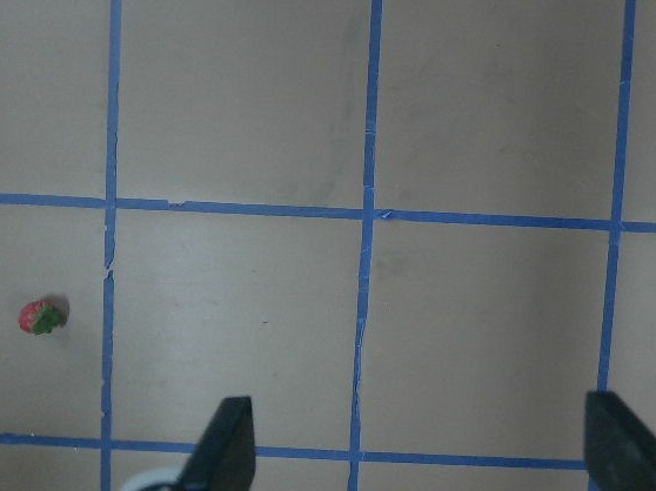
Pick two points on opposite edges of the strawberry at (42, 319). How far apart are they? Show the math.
Physical span: about 3.2 cm
Edge pixels: (36, 301), (47, 333)
Span in the image = sqrt((47 - 36)^2 + (333 - 301)^2) = 34 px
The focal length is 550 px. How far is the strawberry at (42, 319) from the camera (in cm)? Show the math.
Depth = focal length * physical span / span in the image = 550 * 3.2 / 34 = 51.8 cm
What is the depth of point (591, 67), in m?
0.512
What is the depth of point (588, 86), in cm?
51.3
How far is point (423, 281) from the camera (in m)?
0.524
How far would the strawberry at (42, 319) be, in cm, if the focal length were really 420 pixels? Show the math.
Depth = focal length * physical span / span in the image = 420 * 3.2 / 34 = 39.5 cm
